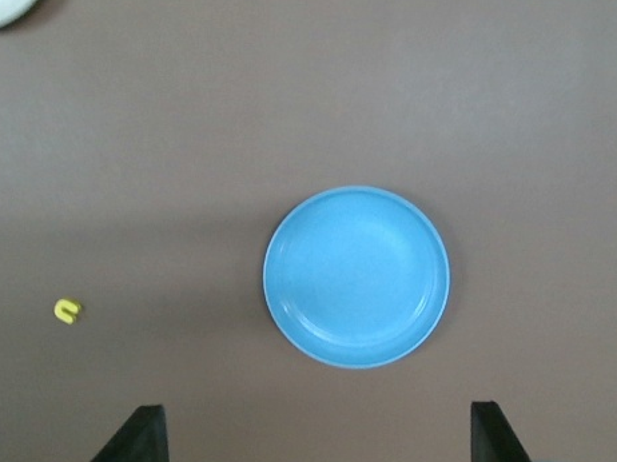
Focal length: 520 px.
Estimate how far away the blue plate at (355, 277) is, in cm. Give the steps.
True size ≈ 19.8 cm
Opposite edges: (263, 277), (449, 277)
Size in pixels = 449 − 263 = 186 px
Distance from the camera = focal length × true size / size in pixels = 520 × 19.8 / 186 = 55.4 cm
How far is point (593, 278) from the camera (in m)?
0.560
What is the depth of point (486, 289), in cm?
56.7
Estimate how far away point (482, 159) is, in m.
0.548
